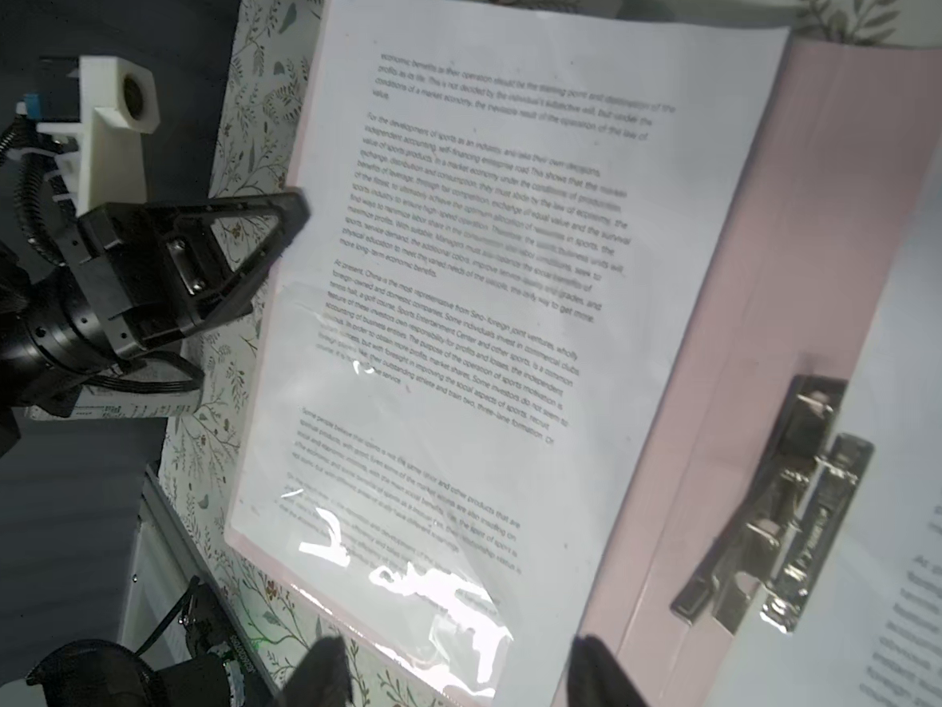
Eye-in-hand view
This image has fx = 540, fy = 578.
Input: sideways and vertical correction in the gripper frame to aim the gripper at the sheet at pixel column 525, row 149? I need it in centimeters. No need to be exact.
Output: Aligning the claw with the sheet at pixel column 525, row 149 in the gripper frame takes 3 cm right and 6 cm up.
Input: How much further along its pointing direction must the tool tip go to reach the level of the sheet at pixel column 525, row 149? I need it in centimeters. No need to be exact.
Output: I'd say 20 cm.
